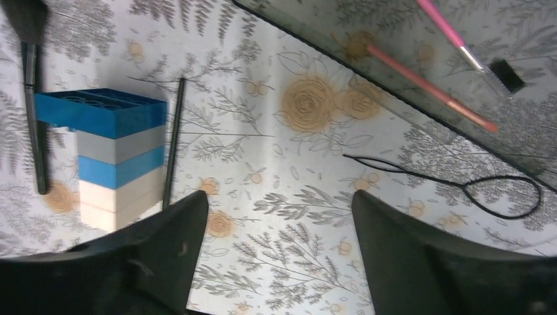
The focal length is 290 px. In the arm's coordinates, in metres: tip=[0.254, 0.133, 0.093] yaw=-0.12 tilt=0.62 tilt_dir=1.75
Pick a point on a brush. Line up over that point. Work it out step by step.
Brush: at (25, 16)
Spot straight below the gripper: (303, 152)
Offset right in the picture ≈ -0.232 m
Offset up in the picture ≈ 0.110 m
Picture right, in the arm's axes = (cos(yaw), sin(yaw)) = (cos(-0.12), sin(-0.12)) = (0.993, -0.120)
Picture up, in the arm's axes = (-sin(yaw), cos(yaw)) = (0.120, 0.993)
Move = offset right × picture right + offset up × picture up = -0.232 × (0.993, -0.120) + 0.110 × (0.120, 0.993) = (-0.217, 0.137) m
Target = tip + move = (0.254, 0.133) + (-0.217, 0.137) = (0.037, 0.270) m
Distance to move = √((-0.217)² + 0.137²) = 0.257 m
Lined up to begin with (within 0.02 m)? 0.257 ≥ 0.02, so no
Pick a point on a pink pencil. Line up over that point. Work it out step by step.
Pink pencil: at (402, 70)
Spot straight below the gripper: (303, 152)
Offset right in the picture ≈ 0.070 m
Offset up in the picture ≈ 0.064 m
Picture right, in the arm's axes = (cos(yaw), sin(yaw)) = (cos(-0.12), sin(-0.12)) = (0.993, -0.120)
Picture up, in the arm's axes = (-sin(yaw), cos(yaw)) = (0.120, 0.993)
Move = offset right × picture right + offset up × picture up = 0.070 × (0.993, -0.120) + 0.064 × (0.120, 0.993) = (0.077, 0.055) m
Target = tip + move = (0.254, 0.133) + (0.077, 0.055) = (0.331, 0.188) m
Distance to move = √(0.077² + 0.055²) = 0.095 m
Lined up to begin with (within 0.02 m)? 0.095 ≥ 0.02, so no
